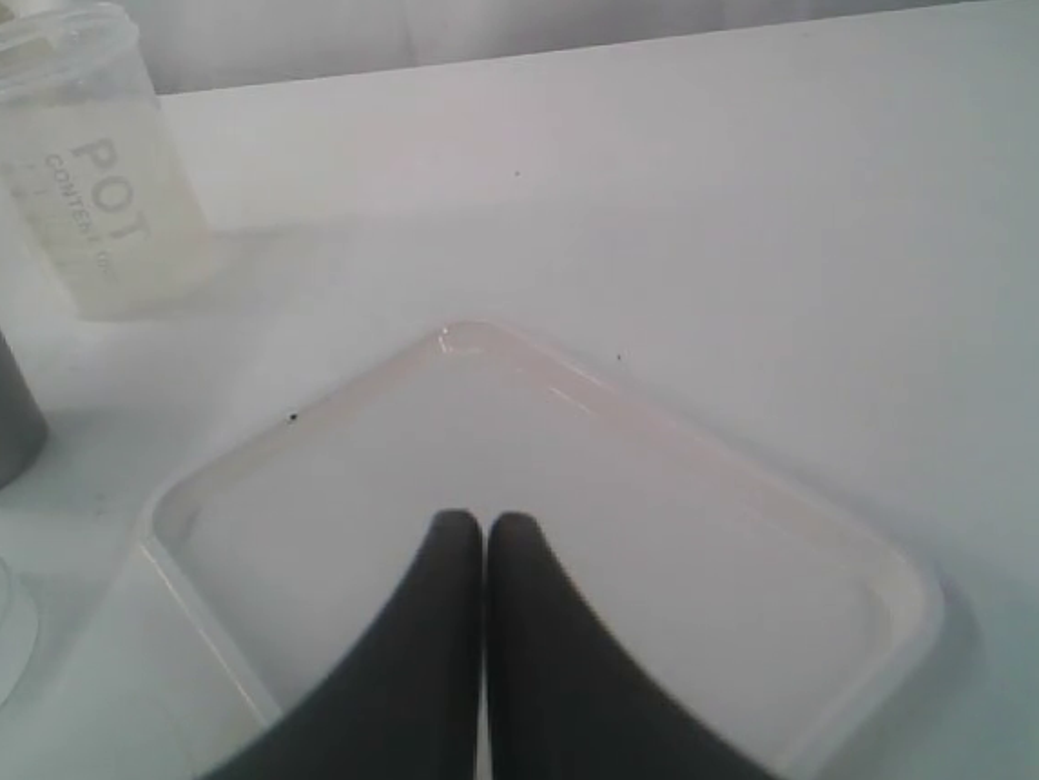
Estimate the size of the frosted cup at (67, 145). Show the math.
Physical span ≈ 16.4 cm
Edge pixels: (23, 18), (128, 316)
Apparent span = sqrt((128 - 23)^2 + (316 - 18)^2) = 316 px
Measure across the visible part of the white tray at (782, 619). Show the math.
Physical span ≈ 27.6 cm
Edge pixels: (160, 496), (938, 588)
Apparent span = sqrt((938 - 160)^2 + (588 - 496)^2) = 783 px
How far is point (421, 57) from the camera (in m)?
0.782
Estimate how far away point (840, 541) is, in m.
0.296
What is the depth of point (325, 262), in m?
0.510
